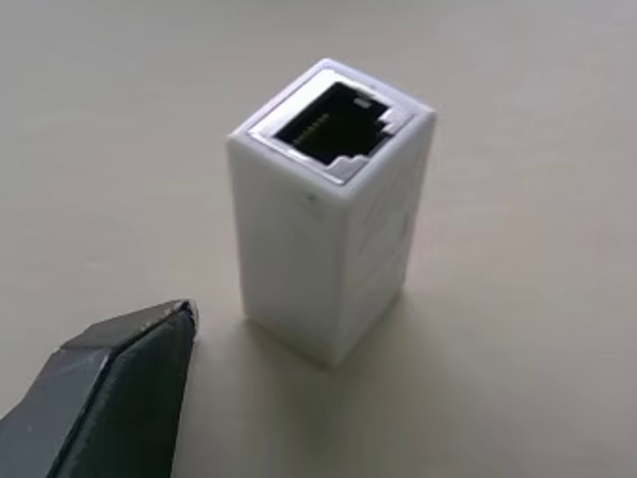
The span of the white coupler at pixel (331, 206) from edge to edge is 2.6 cm.
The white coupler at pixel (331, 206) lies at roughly 8.8 cm from the camera.
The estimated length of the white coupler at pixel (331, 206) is 4.2 cm.
